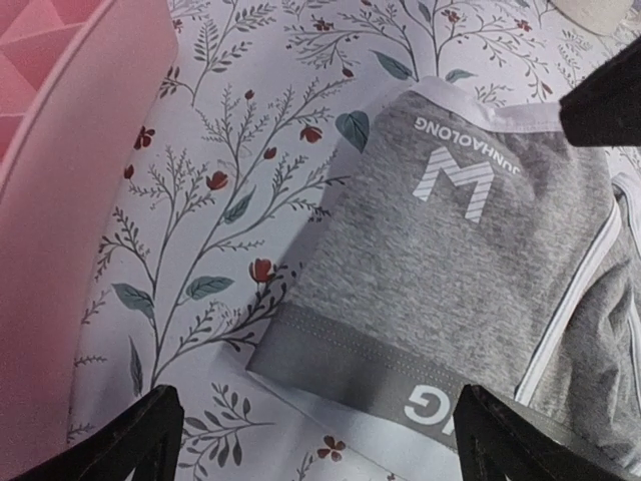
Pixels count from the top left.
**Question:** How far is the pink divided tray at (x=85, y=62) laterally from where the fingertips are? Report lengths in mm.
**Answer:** Left 98 mm.

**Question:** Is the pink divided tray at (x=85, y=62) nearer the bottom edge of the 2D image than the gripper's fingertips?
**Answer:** No.

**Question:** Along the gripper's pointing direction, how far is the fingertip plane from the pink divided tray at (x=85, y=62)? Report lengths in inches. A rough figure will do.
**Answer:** Approx. 3 in.

